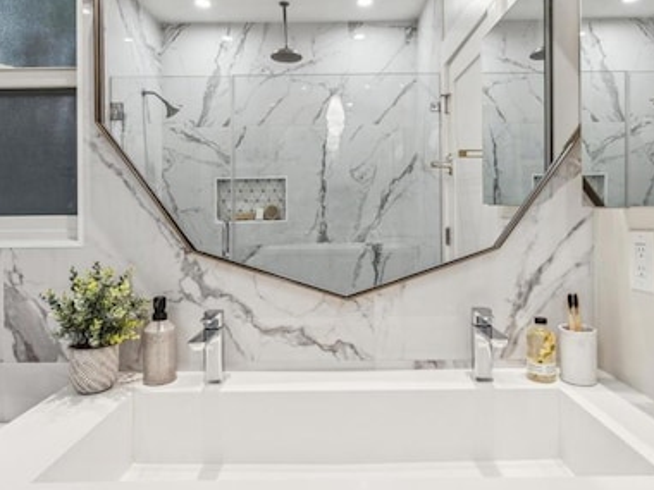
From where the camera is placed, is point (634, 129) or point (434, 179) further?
point (434, 179)

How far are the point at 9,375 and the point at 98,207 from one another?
1.29ft

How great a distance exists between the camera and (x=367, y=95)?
3.66 ft

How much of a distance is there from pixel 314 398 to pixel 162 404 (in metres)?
0.28

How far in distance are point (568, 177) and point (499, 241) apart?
199mm

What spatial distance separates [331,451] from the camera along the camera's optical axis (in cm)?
107

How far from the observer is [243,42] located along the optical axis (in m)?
1.11

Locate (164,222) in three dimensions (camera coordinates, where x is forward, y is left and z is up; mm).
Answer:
(1183, 337, 48)

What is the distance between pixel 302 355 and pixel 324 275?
0.57 feet

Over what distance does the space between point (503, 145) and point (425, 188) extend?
18 cm

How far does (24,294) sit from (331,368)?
655mm

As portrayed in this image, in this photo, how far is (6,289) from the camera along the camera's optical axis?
47.1 inches

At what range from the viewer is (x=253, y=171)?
1140mm

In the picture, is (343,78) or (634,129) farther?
(343,78)

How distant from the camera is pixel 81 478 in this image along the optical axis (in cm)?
89

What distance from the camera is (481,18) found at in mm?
1097

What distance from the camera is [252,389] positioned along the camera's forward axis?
43.0 inches

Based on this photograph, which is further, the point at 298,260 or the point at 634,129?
the point at 298,260

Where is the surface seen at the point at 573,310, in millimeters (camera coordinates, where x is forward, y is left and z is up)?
(1092, -481, -126)

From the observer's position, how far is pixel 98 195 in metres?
1.18

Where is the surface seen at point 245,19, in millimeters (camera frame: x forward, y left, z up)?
(1112, 163, 452)
